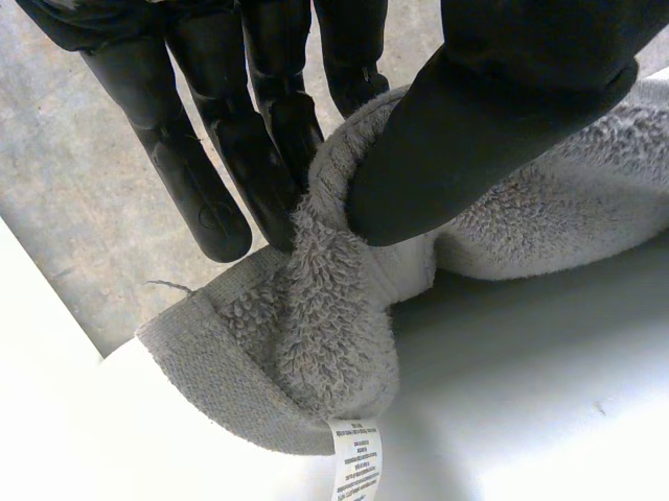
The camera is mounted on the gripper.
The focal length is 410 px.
Which of point (174, 248) and point (25, 402) is the camera farther from?
Answer:
point (174, 248)
Depth estimate for point (125, 403), please. Answer in centimeters. Round it. Number only.
Answer:
46
How do point (133, 302) and point (63, 360) compare, which is closer to the camera?
Answer:
point (63, 360)
Tell me the distance from the viewpoint to point (406, 53). Answer in centimeters. Round it. Number only.
Answer:
65
Give me the range from the camera to point (3, 183). Answer in centimeters. Round it. Number only.
Answer:
56
how far apart point (63, 360) and point (125, 403)
Answer in centimeters. Round it. Number only.
Answer:
14
